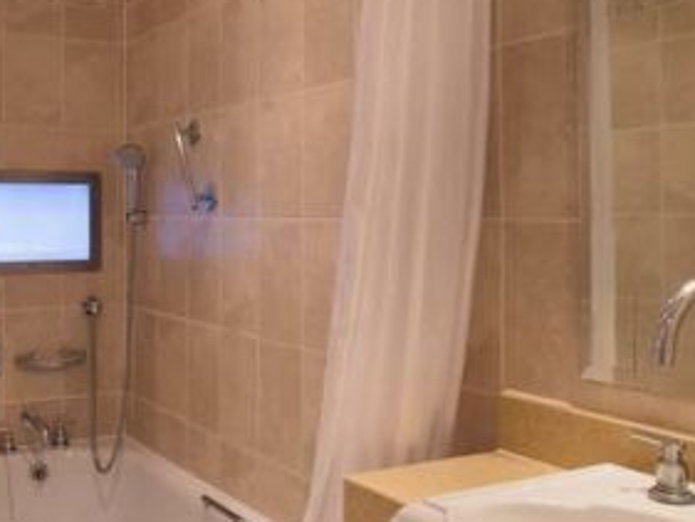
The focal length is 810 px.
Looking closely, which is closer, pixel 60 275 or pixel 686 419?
pixel 686 419

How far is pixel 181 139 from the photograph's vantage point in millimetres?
2513

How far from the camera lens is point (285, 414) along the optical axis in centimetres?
219

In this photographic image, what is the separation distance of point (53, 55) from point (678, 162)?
6.92 feet

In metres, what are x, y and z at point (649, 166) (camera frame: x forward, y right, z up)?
(1.44, 0.47, 0.16)

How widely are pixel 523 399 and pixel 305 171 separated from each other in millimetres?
800

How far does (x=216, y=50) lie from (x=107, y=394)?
1.35m

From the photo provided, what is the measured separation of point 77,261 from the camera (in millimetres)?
2790

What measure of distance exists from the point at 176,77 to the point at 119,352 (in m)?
1.05

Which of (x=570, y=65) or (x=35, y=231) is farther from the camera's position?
(x=35, y=231)

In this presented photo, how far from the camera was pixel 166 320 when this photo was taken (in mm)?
2701

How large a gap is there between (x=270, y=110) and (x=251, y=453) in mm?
966

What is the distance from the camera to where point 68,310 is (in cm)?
281

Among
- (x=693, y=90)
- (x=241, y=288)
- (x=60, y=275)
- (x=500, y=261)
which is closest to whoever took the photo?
(x=693, y=90)

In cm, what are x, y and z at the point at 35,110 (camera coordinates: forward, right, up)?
(268, -111, 54)

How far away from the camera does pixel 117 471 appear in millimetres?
2768

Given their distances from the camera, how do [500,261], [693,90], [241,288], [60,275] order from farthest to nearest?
[60,275], [241,288], [500,261], [693,90]

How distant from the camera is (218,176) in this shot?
2409 millimetres

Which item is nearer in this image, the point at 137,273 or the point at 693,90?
the point at 693,90

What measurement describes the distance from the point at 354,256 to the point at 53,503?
1.79 meters

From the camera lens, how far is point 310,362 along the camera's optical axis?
6.90ft

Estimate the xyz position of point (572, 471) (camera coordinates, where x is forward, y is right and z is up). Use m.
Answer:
(1.45, 0.34, -0.33)

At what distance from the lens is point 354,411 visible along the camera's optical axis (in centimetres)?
149
